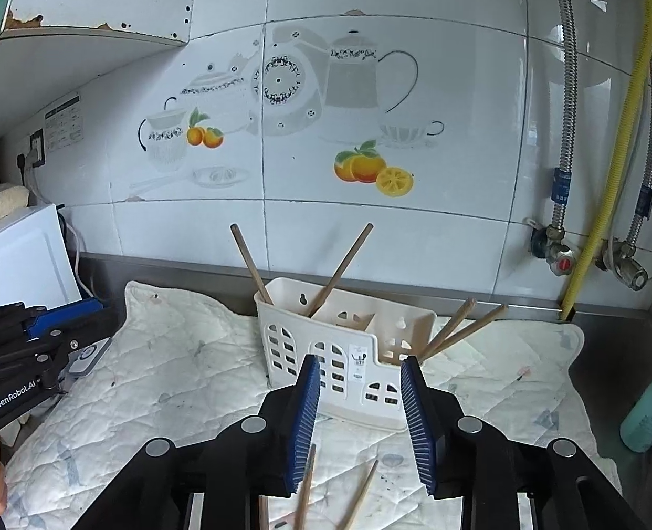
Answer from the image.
The difference in camera distance, the spot at pixel <245, 232> minus the spot at pixel <291, 422>, is 0.389 metres.
From the lens, the spot at pixel <222, 409> is about 0.375 metres away.
Measured from the camera, the spot at pixel <263, 267> is 0.486 metres away.
Seen from the camera, the spot at pixel <583, 266> lies at a depth of 0.342 metres.
The vector from the spot at pixel <222, 409> to the spot at pixel <263, 267> has a length of 0.216 metres.
The spot at pixel <524, 158> appears at a camera distance of 0.330 metres.
The image puts the spot at pixel <429, 40> at a depth of 0.302 metres.
